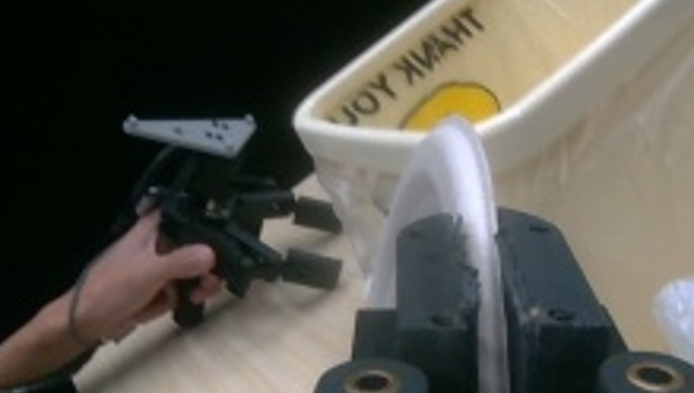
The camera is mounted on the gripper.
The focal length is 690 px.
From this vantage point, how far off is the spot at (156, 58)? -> ~1306mm
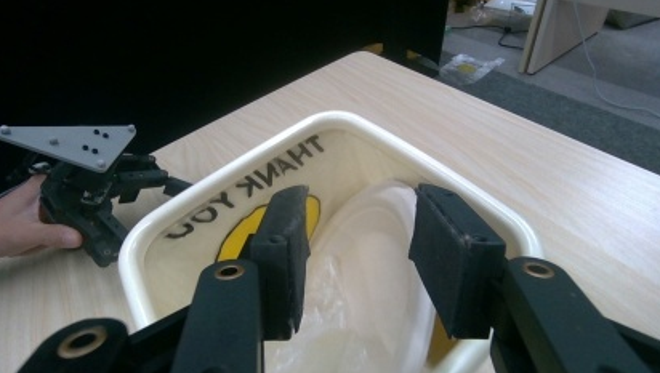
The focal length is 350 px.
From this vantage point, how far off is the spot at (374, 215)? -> ~223mm
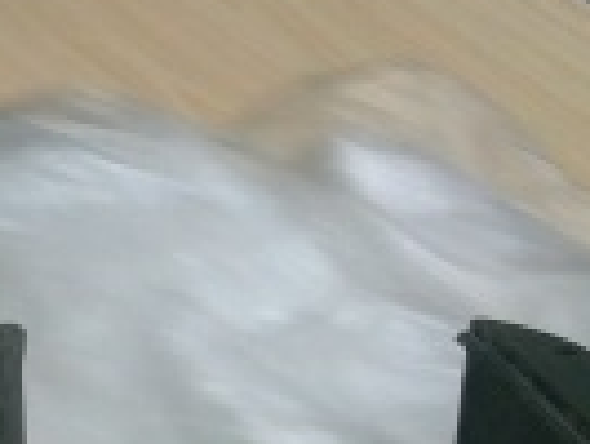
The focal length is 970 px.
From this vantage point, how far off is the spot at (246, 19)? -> ~463mm
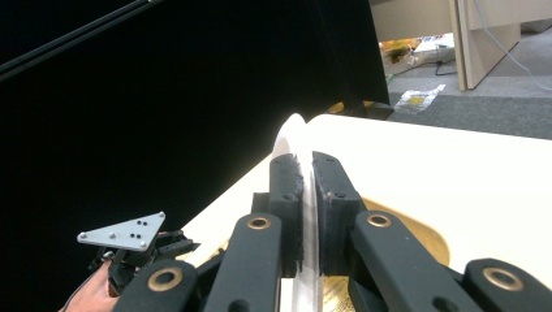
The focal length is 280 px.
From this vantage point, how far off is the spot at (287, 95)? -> ~1443mm
